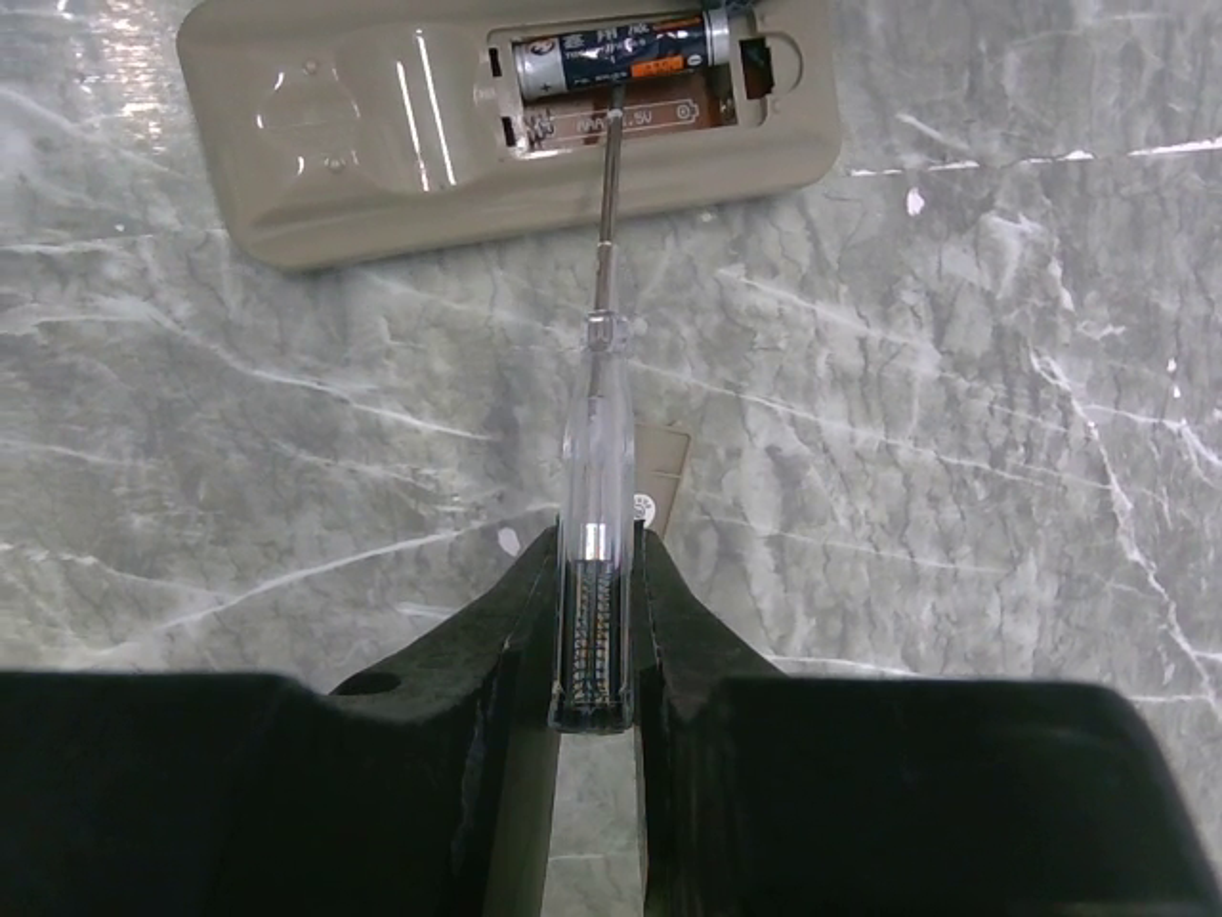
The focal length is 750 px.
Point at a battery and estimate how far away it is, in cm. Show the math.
Pixel: (625, 52)
Edge pixels: (518, 72), (731, 33)
Span in the image = √((731 − 518)² + (72 − 33)²) = 217 px
Physical span ≈ 4.6 cm
Distance = focal length × physical span ÷ span in the image = 750 × 4.6 ÷ 217 = 15.9 cm
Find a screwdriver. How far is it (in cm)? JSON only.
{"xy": [592, 686], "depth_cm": 7.6}
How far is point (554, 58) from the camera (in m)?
0.155
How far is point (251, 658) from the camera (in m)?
0.185
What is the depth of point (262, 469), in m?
0.173
